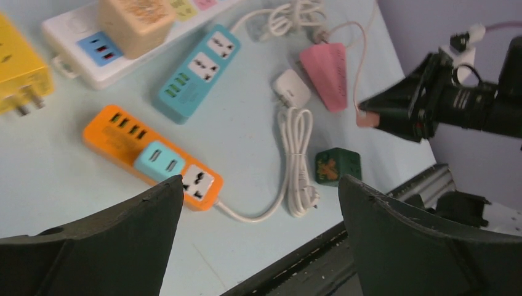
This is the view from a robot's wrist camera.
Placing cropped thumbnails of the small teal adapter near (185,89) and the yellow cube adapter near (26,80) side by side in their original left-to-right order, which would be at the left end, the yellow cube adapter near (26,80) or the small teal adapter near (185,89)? the yellow cube adapter
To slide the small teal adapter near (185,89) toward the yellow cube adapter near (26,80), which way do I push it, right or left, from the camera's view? left
